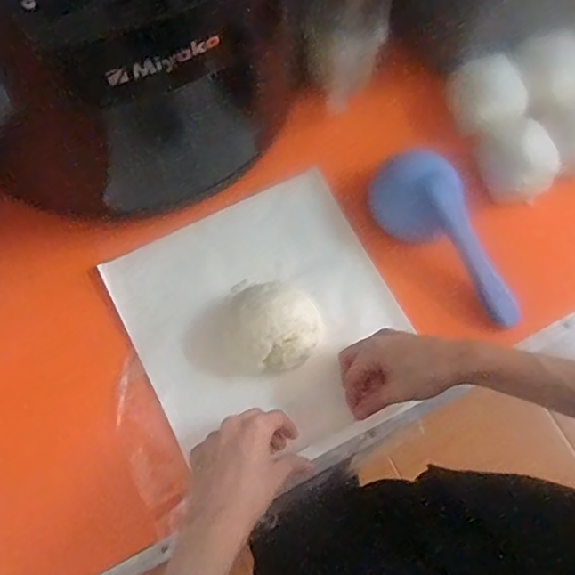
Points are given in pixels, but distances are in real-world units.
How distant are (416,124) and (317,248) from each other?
18.3 cm

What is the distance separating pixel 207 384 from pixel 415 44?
1.344 ft

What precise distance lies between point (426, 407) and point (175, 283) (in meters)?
0.27

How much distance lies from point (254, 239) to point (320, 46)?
8.35 inches

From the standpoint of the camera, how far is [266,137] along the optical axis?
0.60 meters

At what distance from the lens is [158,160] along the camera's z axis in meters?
0.55

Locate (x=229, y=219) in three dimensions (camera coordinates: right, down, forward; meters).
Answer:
(-0.062, -0.073, 0.580)

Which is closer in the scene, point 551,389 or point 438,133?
point 551,389

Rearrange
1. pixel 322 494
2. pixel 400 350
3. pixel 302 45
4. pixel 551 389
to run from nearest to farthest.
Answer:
1. pixel 551 389
2. pixel 400 350
3. pixel 322 494
4. pixel 302 45

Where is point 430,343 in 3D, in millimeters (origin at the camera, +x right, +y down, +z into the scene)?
(117, 46, 446)

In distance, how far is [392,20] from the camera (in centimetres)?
55.7

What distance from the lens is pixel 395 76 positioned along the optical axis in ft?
1.92

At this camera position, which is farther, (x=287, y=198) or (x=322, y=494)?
(x=287, y=198)

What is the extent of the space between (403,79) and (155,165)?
28.0 centimetres

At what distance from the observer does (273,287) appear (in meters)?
0.52

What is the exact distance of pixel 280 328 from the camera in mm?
492

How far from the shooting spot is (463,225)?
0.52 m

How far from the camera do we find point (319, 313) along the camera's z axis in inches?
21.51

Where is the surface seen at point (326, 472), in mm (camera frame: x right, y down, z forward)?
(36, 170, 501)

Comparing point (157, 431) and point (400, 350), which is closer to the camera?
point (400, 350)

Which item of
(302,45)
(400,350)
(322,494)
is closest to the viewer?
(400,350)

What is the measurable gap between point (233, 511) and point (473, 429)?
0.24m

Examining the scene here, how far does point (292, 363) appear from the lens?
1.675 ft
